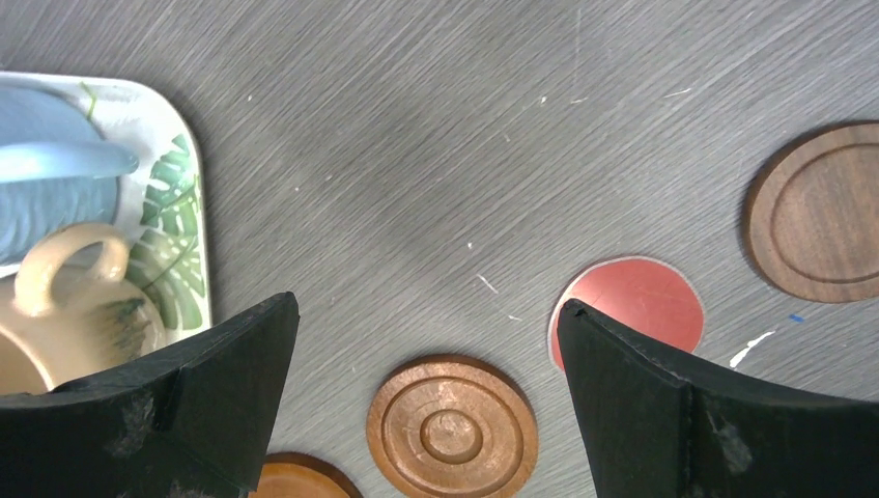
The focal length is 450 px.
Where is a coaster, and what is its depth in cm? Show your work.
Pixel: (813, 199)
Edge pixels: (811, 139), (811, 300)
Size in the image = 300 - 139 = 161 px
Actual size ≈ 8.1 cm
Distance = focal length · actual size / size in the image = 450 · 8.1 / 161 = 22.6 cm
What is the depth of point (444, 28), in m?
0.231
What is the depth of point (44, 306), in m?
0.217
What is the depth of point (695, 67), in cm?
21.7
